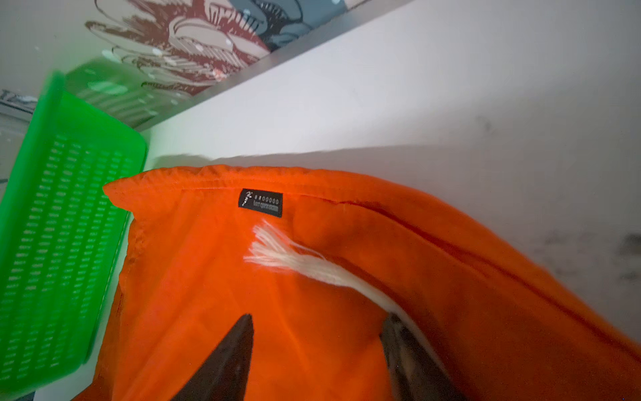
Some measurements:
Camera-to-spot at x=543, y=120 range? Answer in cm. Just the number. 8.3
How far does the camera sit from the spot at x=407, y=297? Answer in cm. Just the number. 9.3
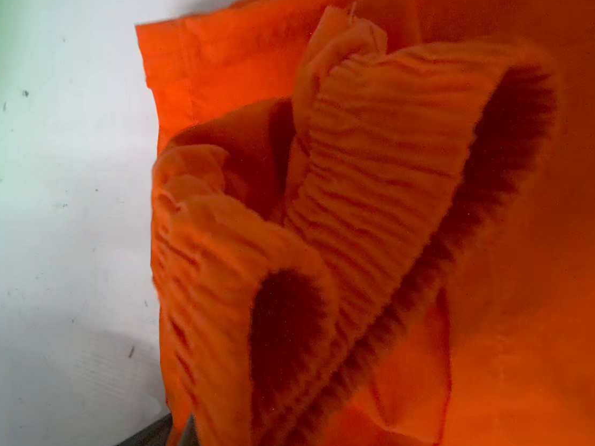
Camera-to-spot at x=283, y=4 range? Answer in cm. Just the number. 16.4
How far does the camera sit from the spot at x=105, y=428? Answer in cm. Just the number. 23.3
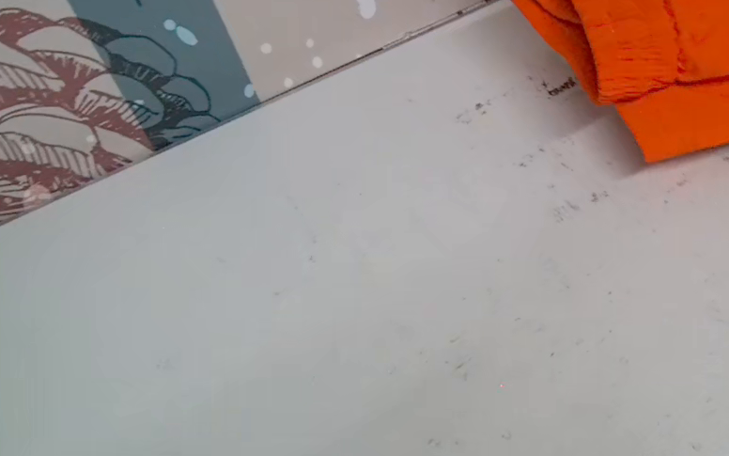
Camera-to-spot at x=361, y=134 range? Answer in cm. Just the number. 46.0
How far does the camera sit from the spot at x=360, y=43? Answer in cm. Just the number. 57.4
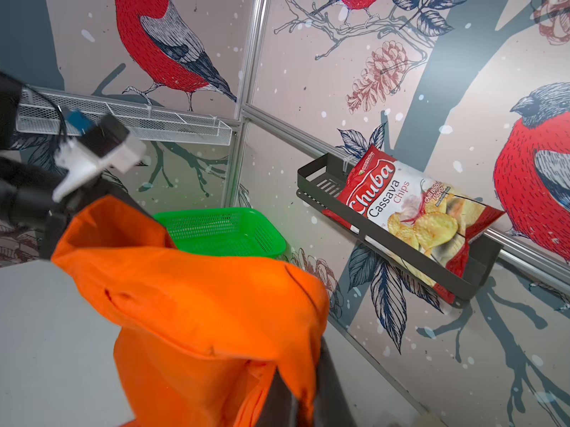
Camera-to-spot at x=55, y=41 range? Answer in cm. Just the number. 53.7
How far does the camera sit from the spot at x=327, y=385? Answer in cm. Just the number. 6.7
